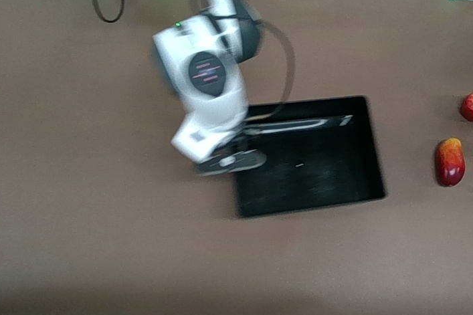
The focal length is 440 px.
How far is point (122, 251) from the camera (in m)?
1.023
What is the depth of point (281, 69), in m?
1.183
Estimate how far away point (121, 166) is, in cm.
109.0
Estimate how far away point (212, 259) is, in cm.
101.9
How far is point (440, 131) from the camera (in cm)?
112.6
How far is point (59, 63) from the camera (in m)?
1.190
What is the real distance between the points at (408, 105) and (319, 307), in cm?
55.1
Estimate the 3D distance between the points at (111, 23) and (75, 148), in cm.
37.1
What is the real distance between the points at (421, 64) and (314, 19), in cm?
32.2
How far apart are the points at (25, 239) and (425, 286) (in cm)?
94.3
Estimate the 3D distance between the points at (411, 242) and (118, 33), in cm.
95.7
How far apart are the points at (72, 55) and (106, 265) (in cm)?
57.8
